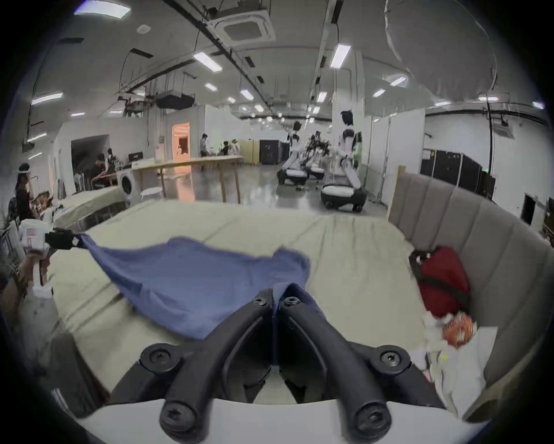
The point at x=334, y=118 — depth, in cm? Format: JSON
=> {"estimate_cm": 469.9}
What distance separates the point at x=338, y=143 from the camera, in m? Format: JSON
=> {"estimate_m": 2.166}
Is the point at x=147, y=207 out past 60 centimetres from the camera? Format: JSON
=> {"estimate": true}
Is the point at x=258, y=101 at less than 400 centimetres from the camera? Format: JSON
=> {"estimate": false}
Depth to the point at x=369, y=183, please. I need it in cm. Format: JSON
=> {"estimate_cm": 333.5}
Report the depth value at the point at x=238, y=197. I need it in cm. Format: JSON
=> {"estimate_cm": 259.5}
